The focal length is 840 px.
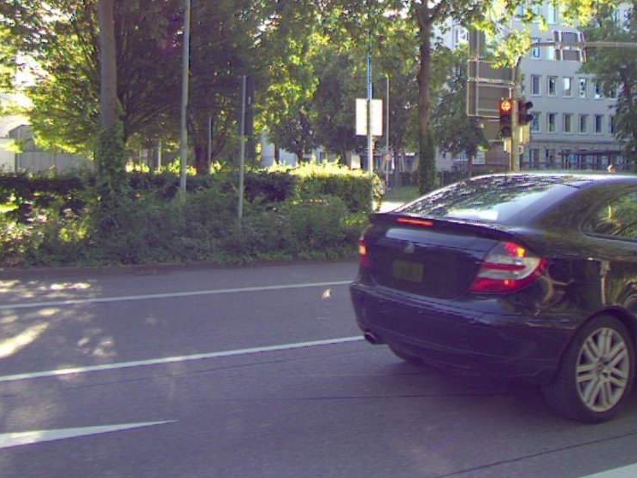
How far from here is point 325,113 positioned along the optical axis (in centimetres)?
7459

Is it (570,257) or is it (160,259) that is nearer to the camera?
(570,257)

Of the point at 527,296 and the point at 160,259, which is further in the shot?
the point at 160,259

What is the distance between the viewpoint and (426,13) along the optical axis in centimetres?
1730

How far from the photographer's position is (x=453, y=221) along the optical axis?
511cm

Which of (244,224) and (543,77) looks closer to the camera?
(244,224)

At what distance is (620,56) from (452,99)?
1475cm

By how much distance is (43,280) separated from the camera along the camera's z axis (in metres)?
10.8

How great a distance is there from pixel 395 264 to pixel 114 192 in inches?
352

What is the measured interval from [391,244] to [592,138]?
7958 centimetres

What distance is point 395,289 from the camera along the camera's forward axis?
533cm

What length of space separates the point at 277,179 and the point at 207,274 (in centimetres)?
1024

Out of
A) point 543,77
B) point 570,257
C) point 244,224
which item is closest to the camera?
point 570,257

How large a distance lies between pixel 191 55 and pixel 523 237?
17820 mm

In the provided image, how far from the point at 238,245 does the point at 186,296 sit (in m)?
5.00

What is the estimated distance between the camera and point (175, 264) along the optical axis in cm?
1312

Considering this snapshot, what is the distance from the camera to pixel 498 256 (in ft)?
16.1

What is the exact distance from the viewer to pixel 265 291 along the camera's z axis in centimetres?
967

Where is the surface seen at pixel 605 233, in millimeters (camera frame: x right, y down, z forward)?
(1747, -42, 5308)

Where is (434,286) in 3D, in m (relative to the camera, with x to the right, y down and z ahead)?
(0.68, 0.27, 5.11)

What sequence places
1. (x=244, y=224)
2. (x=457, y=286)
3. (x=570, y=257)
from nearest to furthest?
1. (x=570, y=257)
2. (x=457, y=286)
3. (x=244, y=224)

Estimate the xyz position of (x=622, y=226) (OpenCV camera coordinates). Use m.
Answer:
(2.05, -0.09, 5.88)

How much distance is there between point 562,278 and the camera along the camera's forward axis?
4904 millimetres
